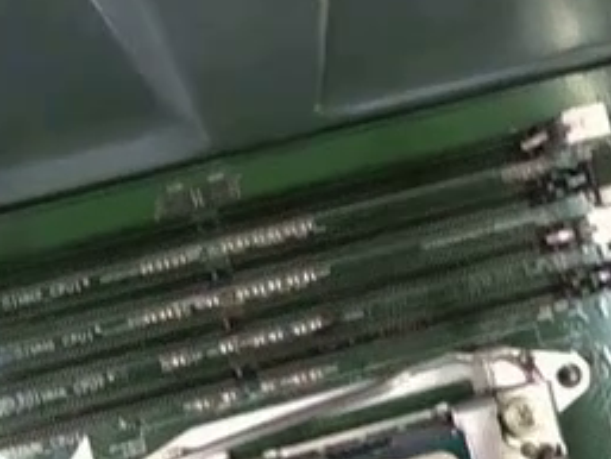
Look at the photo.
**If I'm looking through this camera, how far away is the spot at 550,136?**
0.191 meters.

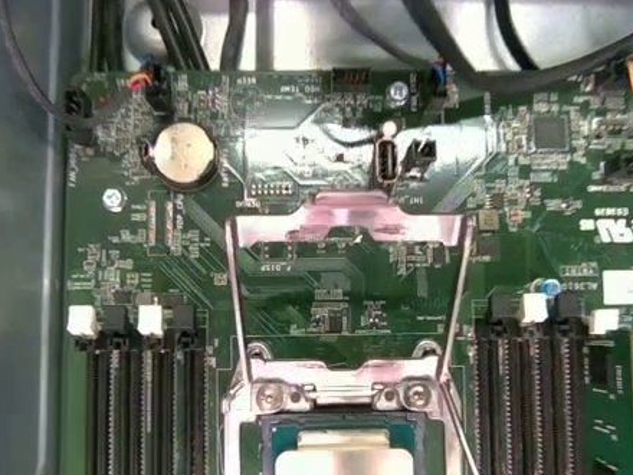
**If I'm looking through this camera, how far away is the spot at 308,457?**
0.170 meters.

